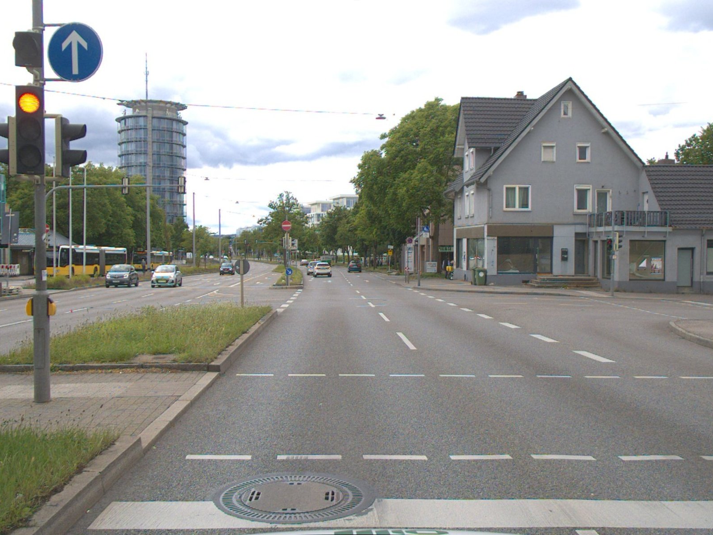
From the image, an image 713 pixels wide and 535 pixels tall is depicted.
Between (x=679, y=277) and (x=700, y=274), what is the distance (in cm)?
117

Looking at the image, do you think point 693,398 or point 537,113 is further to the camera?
point 537,113

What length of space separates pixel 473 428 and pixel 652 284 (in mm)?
36691

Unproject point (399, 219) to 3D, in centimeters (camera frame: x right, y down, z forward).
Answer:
(367, -391, 6122)

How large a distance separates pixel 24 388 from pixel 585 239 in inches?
1604

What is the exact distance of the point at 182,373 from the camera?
378 inches

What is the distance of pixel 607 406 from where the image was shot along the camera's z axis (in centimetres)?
789

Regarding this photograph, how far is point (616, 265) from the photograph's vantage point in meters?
40.4

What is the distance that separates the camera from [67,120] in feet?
24.7

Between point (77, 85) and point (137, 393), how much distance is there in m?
3.26

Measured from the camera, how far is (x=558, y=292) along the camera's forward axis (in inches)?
1442

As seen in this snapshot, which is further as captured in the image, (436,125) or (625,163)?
(436,125)

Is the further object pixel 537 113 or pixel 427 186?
pixel 427 186

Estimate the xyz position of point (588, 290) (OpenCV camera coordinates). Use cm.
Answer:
(1271, 123, 3955)

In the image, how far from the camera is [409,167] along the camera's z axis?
199 feet

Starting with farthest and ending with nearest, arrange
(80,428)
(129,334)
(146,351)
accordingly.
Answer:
(129,334) > (146,351) > (80,428)

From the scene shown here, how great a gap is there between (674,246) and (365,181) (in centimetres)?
2904

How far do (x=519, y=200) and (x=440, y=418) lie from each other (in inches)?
1508

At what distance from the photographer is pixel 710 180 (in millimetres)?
42731

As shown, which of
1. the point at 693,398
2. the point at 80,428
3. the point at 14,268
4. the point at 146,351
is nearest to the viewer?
the point at 80,428

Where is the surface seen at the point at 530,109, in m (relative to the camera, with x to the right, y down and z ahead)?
(11.81, -10.18, 48.68)

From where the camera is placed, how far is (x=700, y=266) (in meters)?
40.3

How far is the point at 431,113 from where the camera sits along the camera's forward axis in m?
62.0
